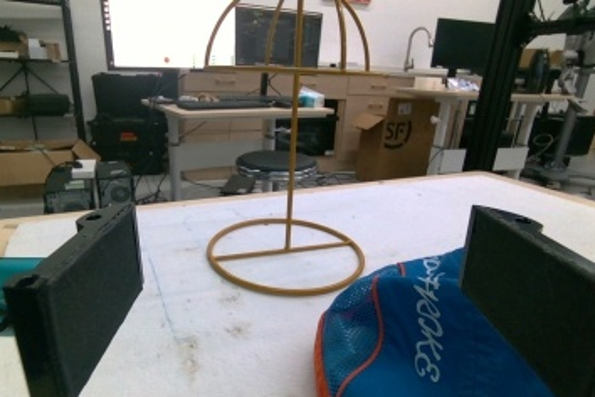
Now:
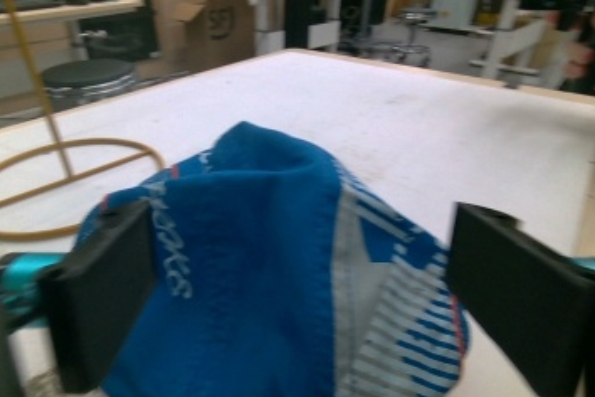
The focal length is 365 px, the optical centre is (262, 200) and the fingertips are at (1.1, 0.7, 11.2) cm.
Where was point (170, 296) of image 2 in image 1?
[417, 375]
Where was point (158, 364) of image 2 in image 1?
out of view
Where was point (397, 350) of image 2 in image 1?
out of view
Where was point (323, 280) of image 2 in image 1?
out of view
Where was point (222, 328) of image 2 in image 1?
out of view
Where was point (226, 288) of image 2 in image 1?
[484, 384]
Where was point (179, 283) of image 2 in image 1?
[427, 366]
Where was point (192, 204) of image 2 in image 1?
[467, 303]
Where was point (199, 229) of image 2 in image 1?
[466, 325]
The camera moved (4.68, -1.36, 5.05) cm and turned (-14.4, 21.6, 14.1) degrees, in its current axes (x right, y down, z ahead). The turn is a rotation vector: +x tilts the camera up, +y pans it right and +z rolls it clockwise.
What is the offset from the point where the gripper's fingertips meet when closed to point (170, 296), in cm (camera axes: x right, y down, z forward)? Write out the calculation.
In image 1: (417, 375)
Lens distortion: small
Corrected for the turn = (417, 375) rotated by (14.4, -21.6, -14.1) degrees = (288, 242)
Parallax in x = 288 - 170 = 118 px
Pixels from centre = 288 - 262 = 26 px
Depth = (focal length * move right - pixels from centre * move ahead) / parallax = (365 * 4.68 - 26 * 5.05) / 118 = (1708.2 - 131.3) / 118 = 1576.9 / 118 = 13.4 cm
Right of the camera = (x - centre x) * depth / focal length = (170 - 262) * 13.4 / 365 = -3.4 cm
Down from the camera = (y - centre y) * depth / focal length = (296 - 200) * 13.4 / 365 = 3.5 cm
From the fingertips = (right, down, depth) - fingertips = (-3.4, 3.5, 13.4) - (1.1, 0.7, 11.2) = (-4.5, 2.8, 2.2) cm
If I closed now, would that point be between the fingertips? no
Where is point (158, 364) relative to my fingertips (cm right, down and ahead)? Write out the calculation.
In image 1: out of view, so can't triangulate
Depth by eye: about 13.8 cm
Right of the camera = (x - centre x) * depth / focal length = (158 - 262) * 13.8 / 365 = -3.9 cm
Down from the camera = (y - centre y) * depth / focal length = (364 - 200) * 13.8 / 365 = 6.2 cm
From the fingertips = (right, down, depth) - fingertips = (-3.9, 6.2, 13.8) - (1.1, 0.7, 11.2) = (-5.0, 5.5, 2.6) cm
If I closed now, would that point be between the fingertips? no
